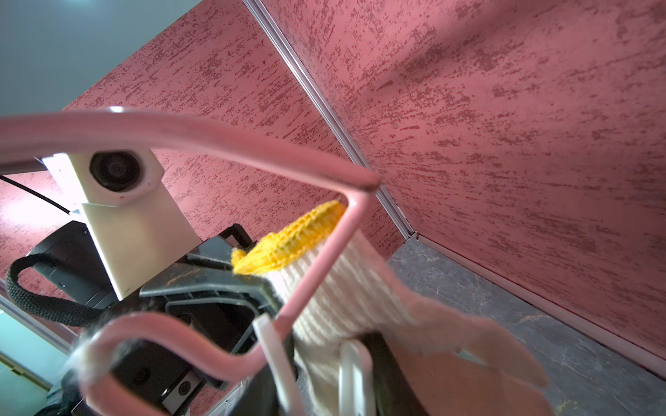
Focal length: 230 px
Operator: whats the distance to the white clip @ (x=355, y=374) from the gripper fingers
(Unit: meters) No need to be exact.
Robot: 0.03 meters
